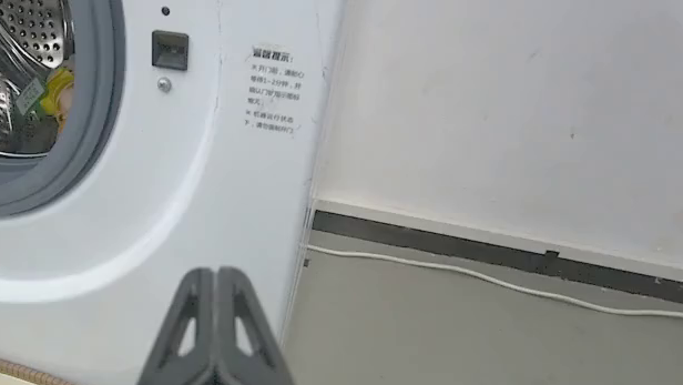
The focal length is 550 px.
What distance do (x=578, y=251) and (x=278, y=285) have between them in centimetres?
72.5

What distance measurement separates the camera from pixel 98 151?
0.372 m

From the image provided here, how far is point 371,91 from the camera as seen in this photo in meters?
0.882

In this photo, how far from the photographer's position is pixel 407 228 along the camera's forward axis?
99.1 centimetres

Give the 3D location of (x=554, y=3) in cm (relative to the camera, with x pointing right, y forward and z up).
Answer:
(26.4, 80.9, 23.9)

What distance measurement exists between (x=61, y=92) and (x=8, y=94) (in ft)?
0.334

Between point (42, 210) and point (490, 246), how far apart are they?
2.516ft

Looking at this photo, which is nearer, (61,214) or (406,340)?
(61,214)

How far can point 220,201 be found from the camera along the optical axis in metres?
0.354

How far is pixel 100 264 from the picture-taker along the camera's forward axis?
1.358 feet

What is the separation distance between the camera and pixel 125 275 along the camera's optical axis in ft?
1.295

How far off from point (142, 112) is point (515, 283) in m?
0.783

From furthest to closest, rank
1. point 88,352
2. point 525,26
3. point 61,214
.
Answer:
point 525,26
point 88,352
point 61,214

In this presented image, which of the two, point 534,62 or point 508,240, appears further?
point 508,240

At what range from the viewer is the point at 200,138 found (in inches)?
13.75

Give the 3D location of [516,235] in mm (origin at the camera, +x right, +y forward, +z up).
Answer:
(275, 978, -73)

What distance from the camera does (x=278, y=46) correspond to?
30.2 centimetres

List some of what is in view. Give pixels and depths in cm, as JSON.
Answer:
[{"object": "grey door seal", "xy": [99, 23], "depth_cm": 31.8}]
